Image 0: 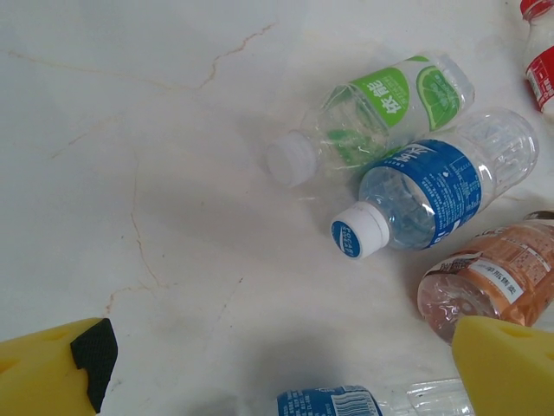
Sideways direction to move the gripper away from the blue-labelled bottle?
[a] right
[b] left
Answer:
b
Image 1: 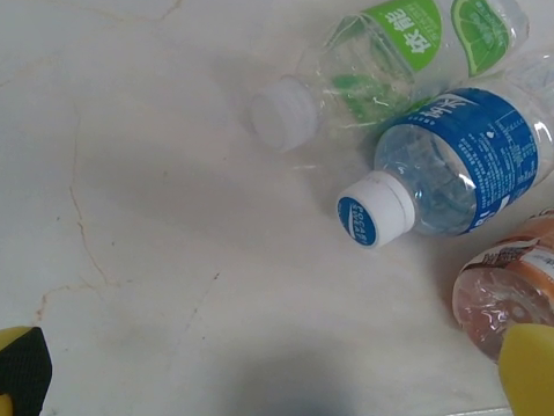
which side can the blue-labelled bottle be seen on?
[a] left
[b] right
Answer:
b
